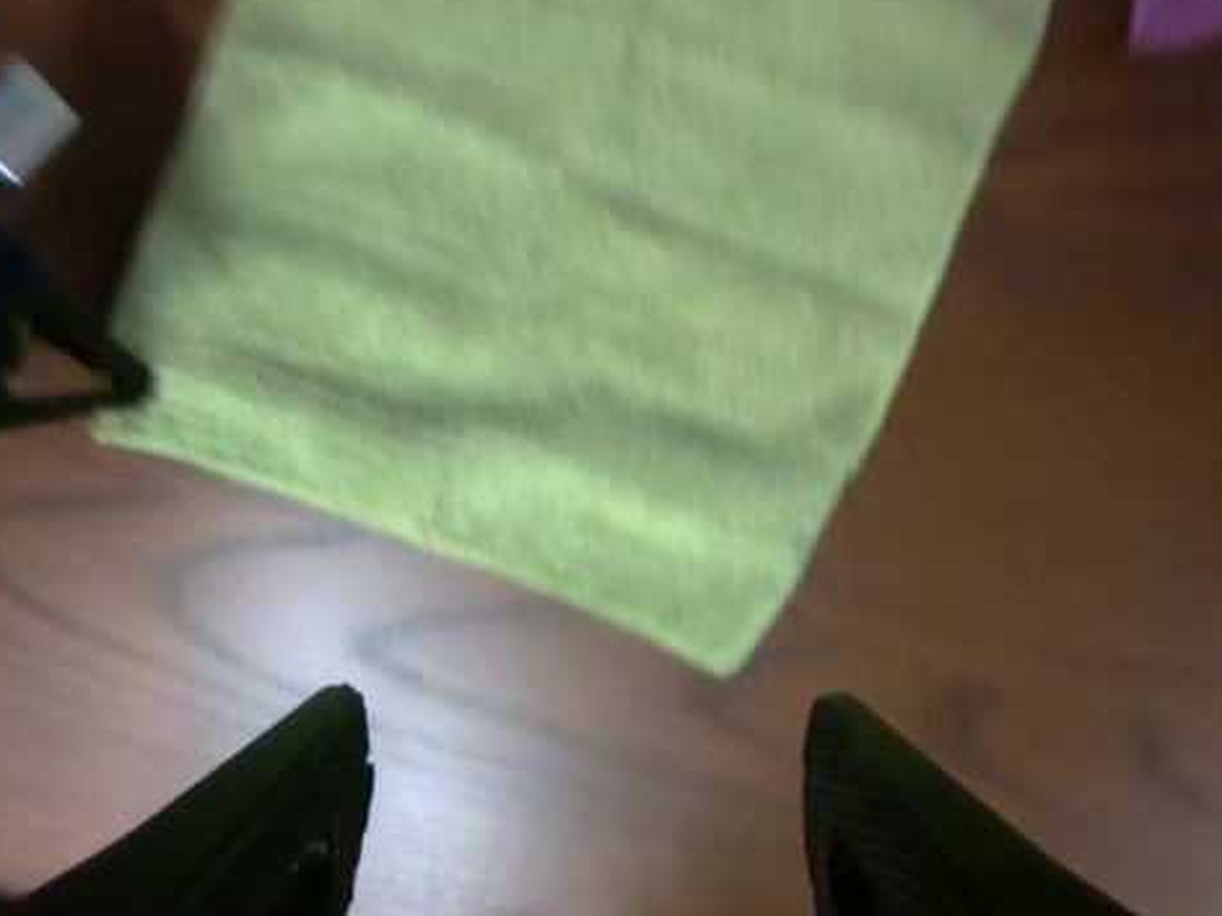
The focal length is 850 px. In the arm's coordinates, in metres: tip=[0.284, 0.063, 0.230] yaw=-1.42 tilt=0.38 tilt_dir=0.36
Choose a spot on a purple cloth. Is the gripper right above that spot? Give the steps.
Purple cloth: at (1202, 22)
Spot straight below the gripper: (635, 498)
Gap right in the image: about 0.203 m
Gap up in the image: about 0.177 m
Image right, in the arm's axes = (cos(yaw), sin(yaw)) = (cos(-1.42), sin(-1.42)) = (0.150, -0.989)
Image up, in the arm's axes = (-sin(yaw), cos(yaw)) = (0.989, 0.150)
Move = gap right * image right + gap up * image up = 0.203 * (0.150, -0.989) + 0.177 * (0.989, 0.150) = (0.206, -0.174) m
New position = tip + move = (0.284, 0.063) + (0.206, -0.174) = (0.490, -0.111) m
Distance to move = sqrt(0.206^2 + (-0.174)^2) = 0.270 m
Lined up (within 0.02 m)? 0.270 >= 0.02, so no
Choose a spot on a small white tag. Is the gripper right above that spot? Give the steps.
Small white tag: at (14, 123)
Spot straight below the gripper: (635, 498)
Gap right in the image: about -0.212 m
Gap up in the image: about 0.133 m
Image right, in the arm's axes = (cos(yaw), sin(yaw)) = (cos(-1.42), sin(-1.42)) = (0.150, -0.989)
Image up, in the arm's axes = (-sin(yaw), cos(yaw)) = (0.989, 0.150)
Move = gap right * image right + gap up * image up = -0.212 * (0.150, -0.989) + 0.133 * (0.989, 0.150) = (0.100, 0.230) m
New position = tip + move = (0.284, 0.063) + (0.100, 0.230) = (0.384, 0.293) m
Distance to move = sqrt(0.100^2 + 0.230^2) = 0.251 m
Lined up (within 0.02 m)? 0.251 >= 0.02, so no
